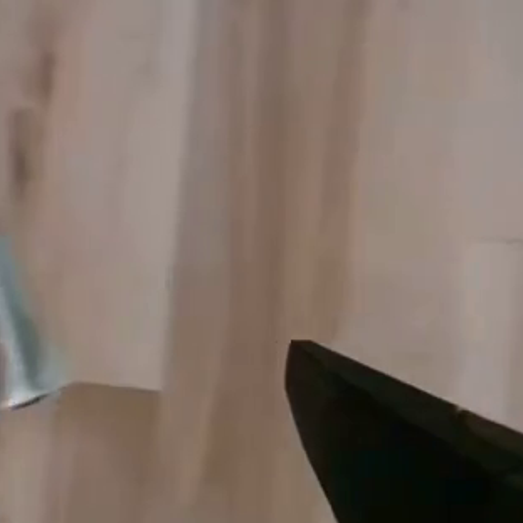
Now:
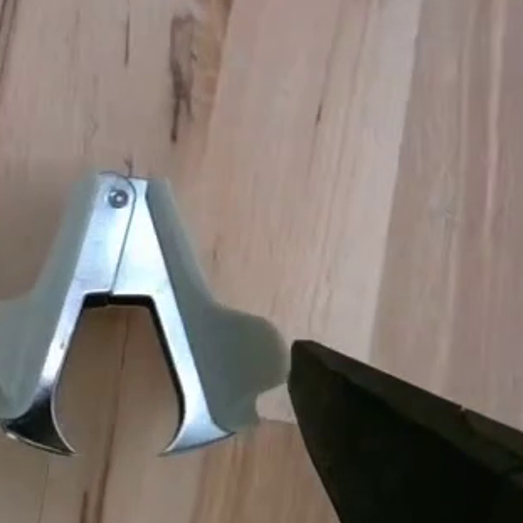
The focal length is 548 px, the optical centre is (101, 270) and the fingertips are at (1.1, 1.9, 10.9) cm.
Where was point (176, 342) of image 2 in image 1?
[8, 340]
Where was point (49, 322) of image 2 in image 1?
out of view
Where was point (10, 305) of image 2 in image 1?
out of view
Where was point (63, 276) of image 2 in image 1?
out of view
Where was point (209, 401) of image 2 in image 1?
[26, 375]
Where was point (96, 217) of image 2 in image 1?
out of view
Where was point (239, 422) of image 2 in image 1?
[49, 387]
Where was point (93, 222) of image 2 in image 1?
out of view
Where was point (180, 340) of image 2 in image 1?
[11, 339]
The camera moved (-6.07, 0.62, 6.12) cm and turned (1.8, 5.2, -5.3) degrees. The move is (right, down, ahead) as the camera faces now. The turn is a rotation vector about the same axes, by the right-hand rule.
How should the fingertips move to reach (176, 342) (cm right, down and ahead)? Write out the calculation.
In image 1: (8, 340)
Lens distortion: small
Corrected for the turn = (8, 340) rotated by (-1.8, -5.2, 5.3) degrees = (-52, 348)
Parallax in x = -52 - 176 = -228 px
Pixels from centre = -52 - 101 = -153 px
Depth = (focal length × move right - pixels from centre × move ahead) / parallax = (548 × (-6.07) - (-153) × 6.12) / (-228) = (-3326.36 - (-936.36)) / (-228) = -2390 / (-228) = 10.5 cm
Right of the camera = (x - centre x) × depth / focal length = (176 - 101) × 10.5 / 548 = 1.4 cm
Down from the camera = (y - centre y) × depth / focal length = (342 - 270) × 10.5 / 548 = 1.4 cm
From the fingertips = (right, down, depth) - fingertips = (1.4, 1.4, 10.5) - (1.1, 1.9, 10.9) = (0.3, -0.5, -0.4) cm
Between the fingers? yes
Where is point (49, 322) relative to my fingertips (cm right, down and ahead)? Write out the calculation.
In image 1: out of view, so can't triangulate
Estimated depth ≈ 9.6 cm
Right of the camera = (x - centre x) × depth / focal length = (49 - 101) × 9.6 / 548 = -0.9 cm
Down from the camera = (y - centre y) × depth / focal length = (322 - 270) × 9.6 / 548 = 0.9 cm
From the fingertips = (right, down, depth) - fingertips = (-0.9, 0.9, 9.6) - (1.1, 1.9, 10.9) = (-2.0, -1.0, -1.3) cm
Between the fingers? maybe
